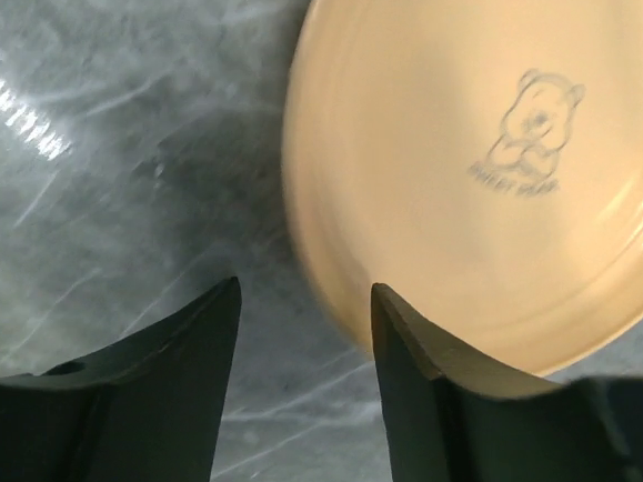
(1) How far from pixel [563, 258] is the yellow-orange plate at [466, 170]? No need to be exact.
Solution: Somewhere around 7 centimeters.
(2) Nearer to camera: pixel [355, 398], or pixel [133, 283]?
Solution: pixel [133, 283]
(3) Compute the depth difference, pixel [563, 258] minus pixel [379, 172]. No need to be exact.
Solution: 4 centimeters more distance.
(4) Could you estimate how much farther pixel [278, 384] is from the camera than pixel [422, 44]? No need to be exact.
Solution: It's 4 centimeters farther away.
(5) At what distance from the camera does the yellow-orange plate at [466, 170] appear? No need to be exact.
Solution: Estimated at 16 centimeters.
